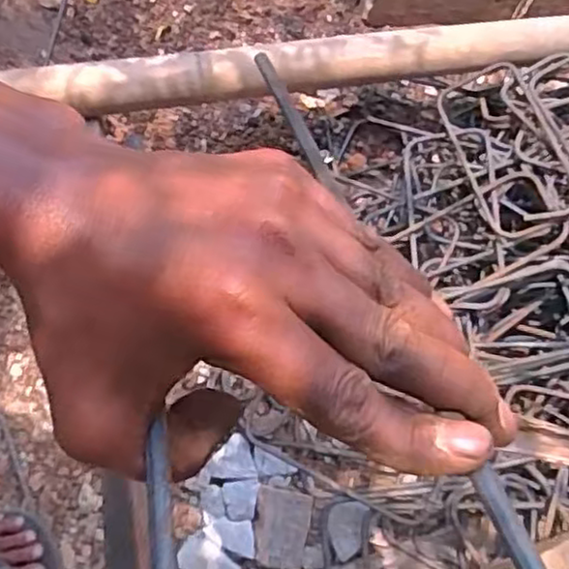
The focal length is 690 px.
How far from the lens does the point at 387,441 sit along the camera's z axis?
0.699 feet

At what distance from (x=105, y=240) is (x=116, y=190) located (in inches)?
0.73

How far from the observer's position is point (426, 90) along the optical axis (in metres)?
1.06

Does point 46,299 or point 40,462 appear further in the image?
point 40,462

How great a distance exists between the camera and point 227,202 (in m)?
0.21

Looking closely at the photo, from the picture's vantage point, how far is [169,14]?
105.1cm

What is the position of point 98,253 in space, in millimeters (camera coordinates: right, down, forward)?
(-57, -10, 214)

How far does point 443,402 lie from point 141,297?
3.94 inches

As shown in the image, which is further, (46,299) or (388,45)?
(388,45)

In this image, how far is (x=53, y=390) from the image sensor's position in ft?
0.74

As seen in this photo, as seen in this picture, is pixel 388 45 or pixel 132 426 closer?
pixel 132 426

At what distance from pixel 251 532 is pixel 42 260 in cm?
75.9

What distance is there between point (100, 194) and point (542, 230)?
2.448 feet

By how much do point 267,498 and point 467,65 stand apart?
2.056 feet

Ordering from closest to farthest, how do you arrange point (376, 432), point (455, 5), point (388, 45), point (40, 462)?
point (376, 432)
point (388, 45)
point (40, 462)
point (455, 5)

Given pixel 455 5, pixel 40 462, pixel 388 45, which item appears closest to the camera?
pixel 388 45

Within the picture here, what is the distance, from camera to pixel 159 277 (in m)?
0.20

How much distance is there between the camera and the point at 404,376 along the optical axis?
21.9 cm

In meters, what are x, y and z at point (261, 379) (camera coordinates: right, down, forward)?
(-0.006, 0.026, 0.200)

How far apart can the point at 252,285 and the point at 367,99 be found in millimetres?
908

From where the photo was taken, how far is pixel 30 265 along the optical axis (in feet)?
0.73

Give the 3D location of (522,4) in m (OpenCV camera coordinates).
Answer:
(0.397, -0.467, 1.099)

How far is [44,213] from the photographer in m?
0.22
